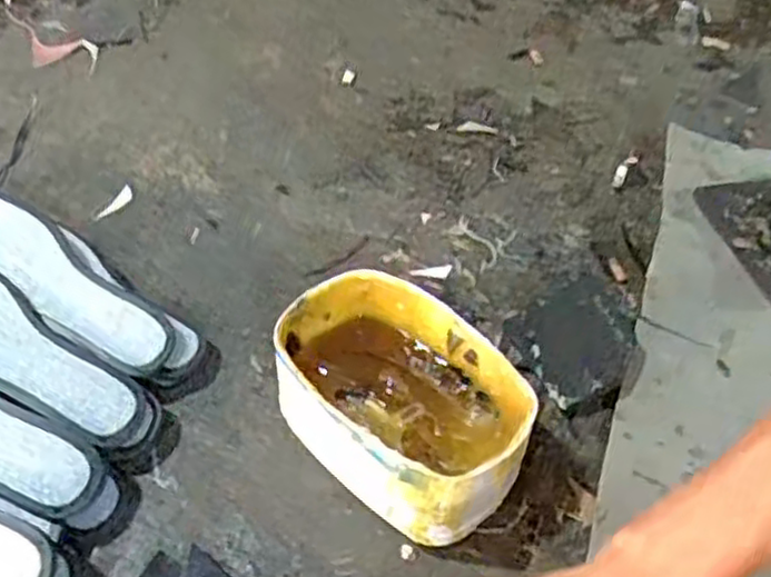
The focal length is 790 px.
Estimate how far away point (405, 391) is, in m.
0.552
